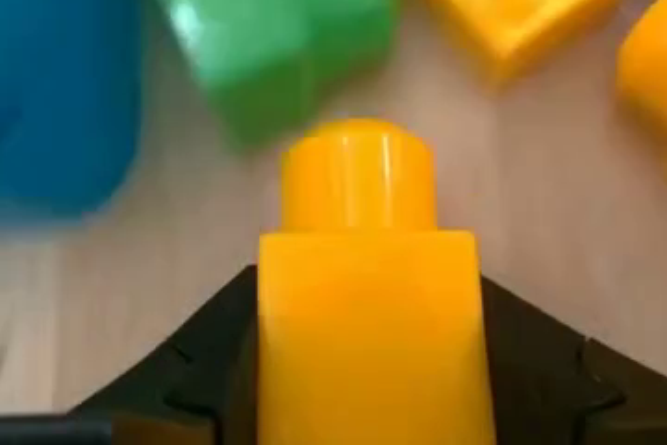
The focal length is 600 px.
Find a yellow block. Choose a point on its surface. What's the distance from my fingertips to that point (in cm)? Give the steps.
Where the fingertips would meet: at (349, 286), depth: about 11.0 cm
Yellow block: at (373, 408), depth: about 8.0 cm
Ahead = object depth - fingertip depth = 8.0 - 11.0 = -3.0 cm
Right of the fingertips: about 0.0 cm
Down from the fingertips: about 1.1 cm
Straight-line distance = sqrt(ahead^2 + right^2 + down^2) = sqrt((-3.0)^2 + 0.0^2 + 1.1^2) = 3.2 cm
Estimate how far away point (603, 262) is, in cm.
10.3
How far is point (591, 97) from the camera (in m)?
0.11
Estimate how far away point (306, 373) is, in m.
0.08
